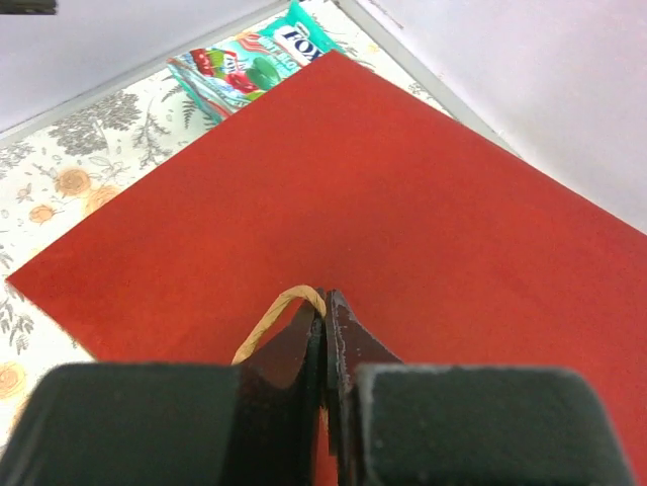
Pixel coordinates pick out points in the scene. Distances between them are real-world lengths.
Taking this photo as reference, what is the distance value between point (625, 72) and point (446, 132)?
0.569 ft

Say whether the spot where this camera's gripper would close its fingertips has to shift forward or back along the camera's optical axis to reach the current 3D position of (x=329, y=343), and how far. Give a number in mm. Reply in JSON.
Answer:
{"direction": "back", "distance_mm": 57}

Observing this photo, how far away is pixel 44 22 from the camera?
371 millimetres

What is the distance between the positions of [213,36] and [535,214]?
417 millimetres

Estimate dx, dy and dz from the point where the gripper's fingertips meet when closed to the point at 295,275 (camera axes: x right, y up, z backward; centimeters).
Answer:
(-1.4, 0.5, -4.3)

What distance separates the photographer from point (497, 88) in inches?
16.00

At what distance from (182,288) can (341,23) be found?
0.410m

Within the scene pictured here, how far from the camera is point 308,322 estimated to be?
0.105 meters

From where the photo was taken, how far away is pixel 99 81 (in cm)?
44.4

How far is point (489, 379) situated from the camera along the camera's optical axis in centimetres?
3.3

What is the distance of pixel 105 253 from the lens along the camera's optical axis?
7.18 inches

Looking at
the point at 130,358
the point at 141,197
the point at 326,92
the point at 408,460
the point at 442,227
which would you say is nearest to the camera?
the point at 408,460

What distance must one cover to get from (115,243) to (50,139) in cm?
27.7

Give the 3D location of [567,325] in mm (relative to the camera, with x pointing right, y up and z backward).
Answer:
(126, -41, -205)

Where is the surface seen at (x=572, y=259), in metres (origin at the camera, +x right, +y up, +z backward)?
(0.141, -0.007, -0.225)

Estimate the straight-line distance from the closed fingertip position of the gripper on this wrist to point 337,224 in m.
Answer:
0.068

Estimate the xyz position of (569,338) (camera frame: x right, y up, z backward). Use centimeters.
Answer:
(12.5, -4.7, -20.1)

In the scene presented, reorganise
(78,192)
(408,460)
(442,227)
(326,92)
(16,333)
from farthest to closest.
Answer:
(78,192), (16,333), (326,92), (442,227), (408,460)

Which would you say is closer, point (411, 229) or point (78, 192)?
point (411, 229)

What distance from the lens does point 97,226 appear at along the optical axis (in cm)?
18.8

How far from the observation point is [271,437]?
43 mm

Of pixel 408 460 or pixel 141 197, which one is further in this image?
pixel 141 197

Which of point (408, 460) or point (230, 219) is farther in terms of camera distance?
point (230, 219)

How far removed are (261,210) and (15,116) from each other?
378 millimetres

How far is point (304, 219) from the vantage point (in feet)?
0.683

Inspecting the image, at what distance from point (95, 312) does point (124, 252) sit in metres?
0.030

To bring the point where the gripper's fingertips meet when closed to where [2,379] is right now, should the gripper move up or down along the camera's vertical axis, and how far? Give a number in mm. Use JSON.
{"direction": "down", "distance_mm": 83}
